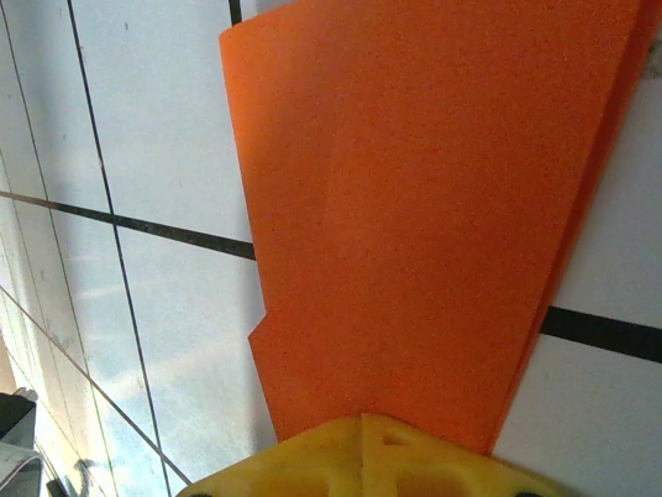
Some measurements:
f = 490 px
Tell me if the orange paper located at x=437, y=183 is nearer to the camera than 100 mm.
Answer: yep
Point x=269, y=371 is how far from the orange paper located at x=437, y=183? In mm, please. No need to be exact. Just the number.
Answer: 67
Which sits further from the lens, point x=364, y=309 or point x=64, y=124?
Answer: point x=64, y=124
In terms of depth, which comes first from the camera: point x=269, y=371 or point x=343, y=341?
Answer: point x=343, y=341
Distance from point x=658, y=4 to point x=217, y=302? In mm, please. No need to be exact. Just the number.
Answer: 111
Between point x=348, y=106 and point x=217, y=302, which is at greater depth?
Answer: point x=217, y=302
